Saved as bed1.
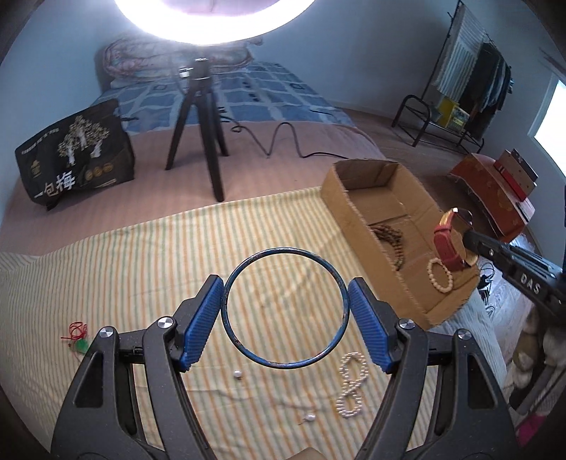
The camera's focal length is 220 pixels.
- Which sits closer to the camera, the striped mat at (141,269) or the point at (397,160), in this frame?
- The striped mat at (141,269)
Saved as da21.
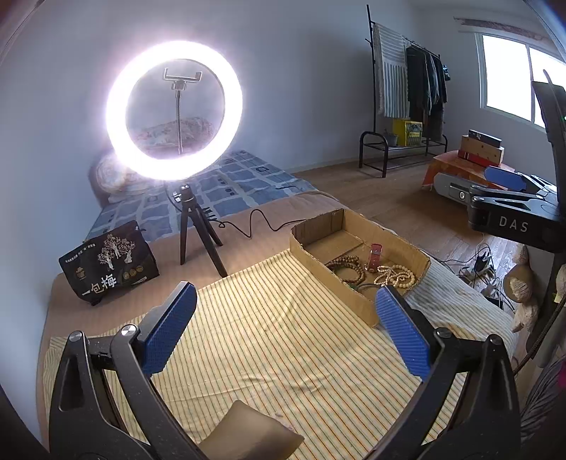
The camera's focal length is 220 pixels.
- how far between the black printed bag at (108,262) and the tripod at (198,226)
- 23.2cm
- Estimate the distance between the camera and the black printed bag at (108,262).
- 35.6cm
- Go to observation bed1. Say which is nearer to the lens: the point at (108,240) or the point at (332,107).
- The point at (108,240)
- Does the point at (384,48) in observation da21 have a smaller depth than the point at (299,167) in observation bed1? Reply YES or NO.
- NO
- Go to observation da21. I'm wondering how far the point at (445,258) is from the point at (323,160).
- 151.1cm
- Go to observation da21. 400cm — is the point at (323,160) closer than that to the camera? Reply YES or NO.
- YES
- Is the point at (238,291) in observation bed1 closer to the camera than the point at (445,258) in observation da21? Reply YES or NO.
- YES
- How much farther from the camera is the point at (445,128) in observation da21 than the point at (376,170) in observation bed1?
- 184.6cm
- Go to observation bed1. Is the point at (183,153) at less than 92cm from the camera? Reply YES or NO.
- YES
